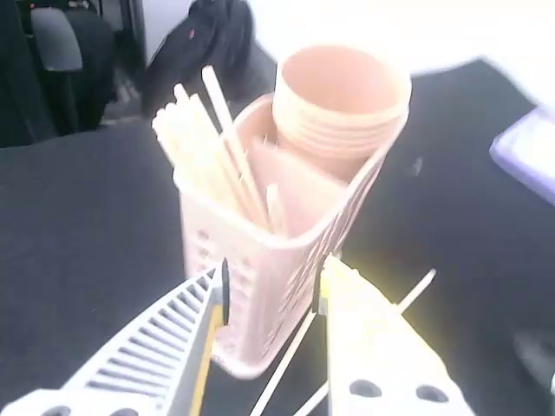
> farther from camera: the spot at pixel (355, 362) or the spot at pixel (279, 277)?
The spot at pixel (279, 277)
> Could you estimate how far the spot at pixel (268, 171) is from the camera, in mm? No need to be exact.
~276 mm
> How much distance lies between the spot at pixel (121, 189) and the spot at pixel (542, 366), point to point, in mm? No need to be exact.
~415 mm
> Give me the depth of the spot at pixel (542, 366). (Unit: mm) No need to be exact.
~331 mm
